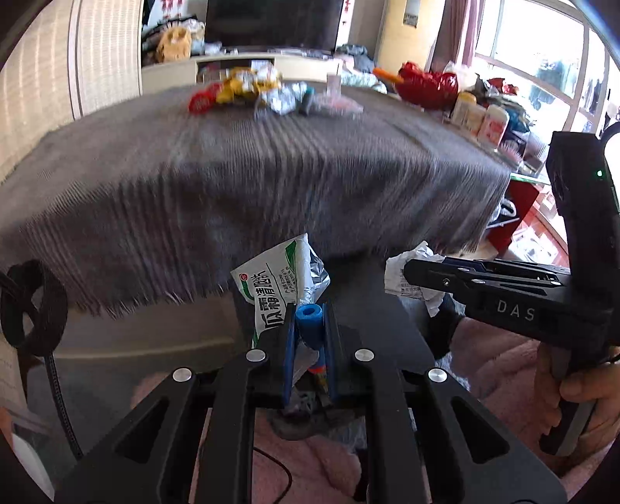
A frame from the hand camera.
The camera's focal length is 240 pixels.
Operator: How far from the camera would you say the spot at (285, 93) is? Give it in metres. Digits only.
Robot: 0.229
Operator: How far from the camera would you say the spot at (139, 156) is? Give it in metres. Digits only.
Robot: 0.152
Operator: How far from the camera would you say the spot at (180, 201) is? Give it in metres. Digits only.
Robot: 0.154
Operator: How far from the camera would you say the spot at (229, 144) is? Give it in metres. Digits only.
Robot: 0.172
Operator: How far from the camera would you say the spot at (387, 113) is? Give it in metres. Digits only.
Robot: 0.347
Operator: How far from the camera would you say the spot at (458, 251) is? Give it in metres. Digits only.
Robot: 0.394
